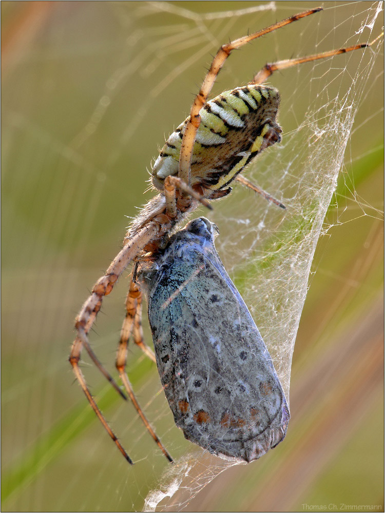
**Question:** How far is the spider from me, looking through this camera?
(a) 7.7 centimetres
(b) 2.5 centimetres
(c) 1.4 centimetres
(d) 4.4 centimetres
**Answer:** d

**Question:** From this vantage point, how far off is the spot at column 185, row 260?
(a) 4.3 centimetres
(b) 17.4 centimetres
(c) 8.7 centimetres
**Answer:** a

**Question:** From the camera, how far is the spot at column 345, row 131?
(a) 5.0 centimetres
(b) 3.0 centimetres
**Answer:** a

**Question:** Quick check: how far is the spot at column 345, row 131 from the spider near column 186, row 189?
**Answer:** 1.5 centimetres

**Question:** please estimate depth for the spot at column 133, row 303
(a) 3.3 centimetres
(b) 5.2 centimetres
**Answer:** b

